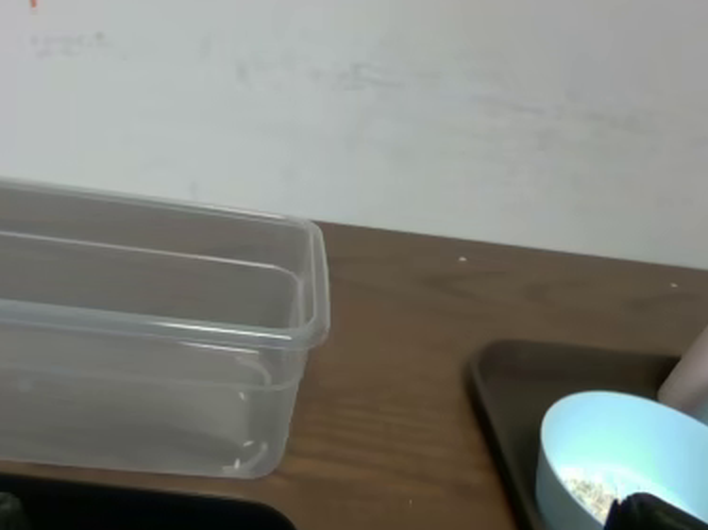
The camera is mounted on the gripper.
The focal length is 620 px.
(1) Say someone nudges the small light-blue bowl seen at column 618, row 440 straight away from the middle of the picture. Would it slide left or right?
(1) right
(2) left
Solution: (1) right
(2) With pixel columns counted from the left edge, is the centre column minus the small light-blue bowl seen at column 618, row 440's column positive or negative?
(1) positive
(2) negative
Solution: (2) negative
